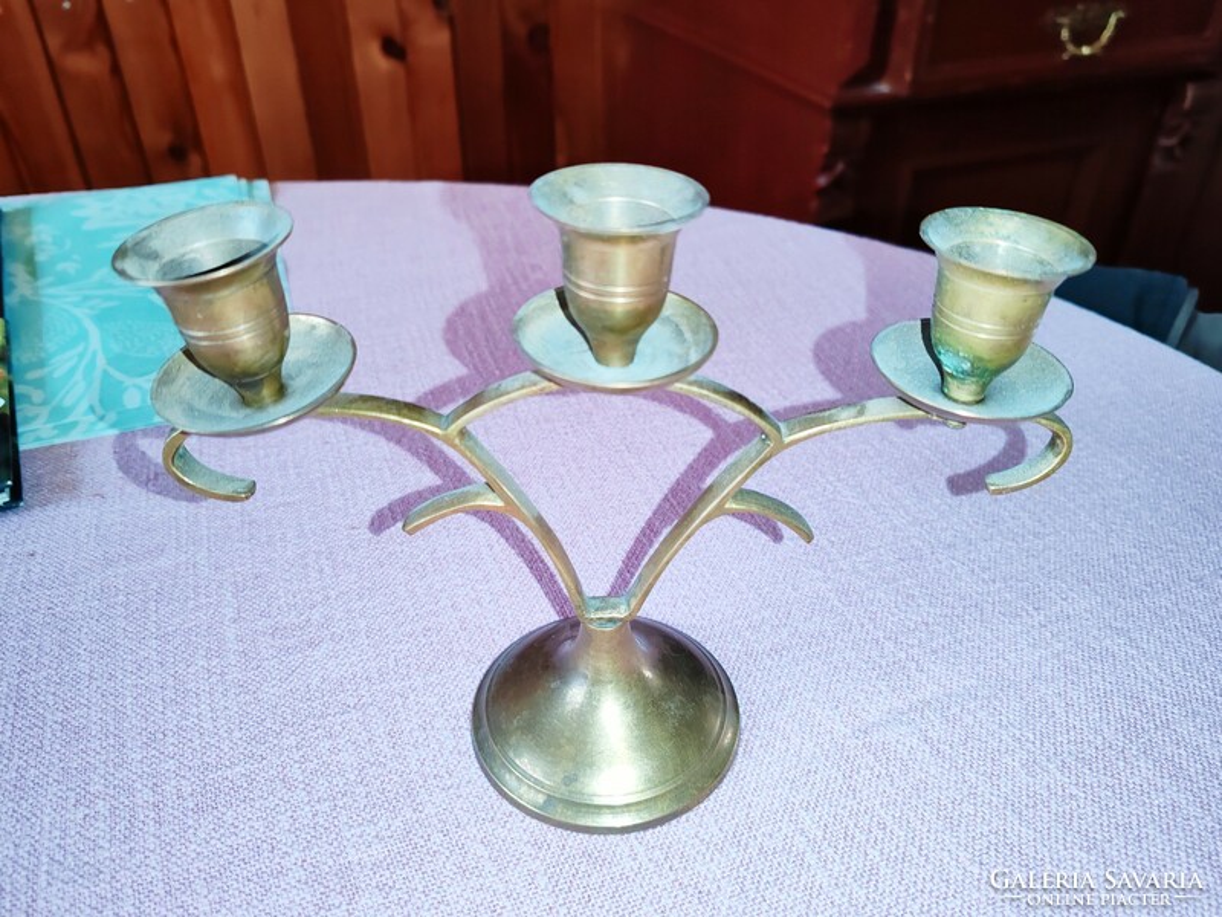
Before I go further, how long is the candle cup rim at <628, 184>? 4.0 cm.
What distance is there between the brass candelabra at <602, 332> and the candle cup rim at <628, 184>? 3.5 cm.
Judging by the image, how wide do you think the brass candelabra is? 21.5 cm.
